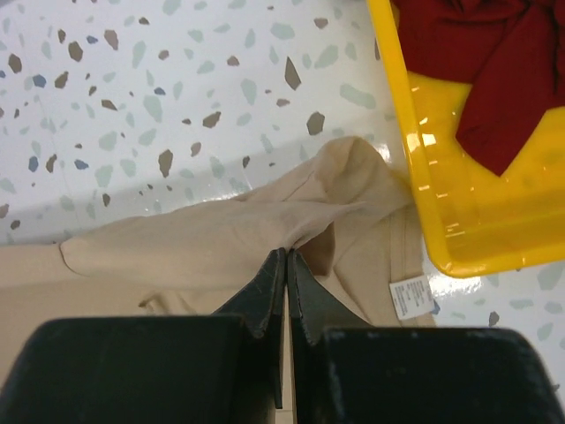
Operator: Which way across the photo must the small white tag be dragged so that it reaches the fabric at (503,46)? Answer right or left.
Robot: right
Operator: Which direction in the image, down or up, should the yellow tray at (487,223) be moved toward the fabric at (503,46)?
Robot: up
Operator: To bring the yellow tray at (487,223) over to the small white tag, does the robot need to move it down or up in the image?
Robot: down
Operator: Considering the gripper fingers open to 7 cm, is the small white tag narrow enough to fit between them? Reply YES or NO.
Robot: YES
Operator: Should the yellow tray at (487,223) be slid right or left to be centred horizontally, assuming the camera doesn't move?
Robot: left
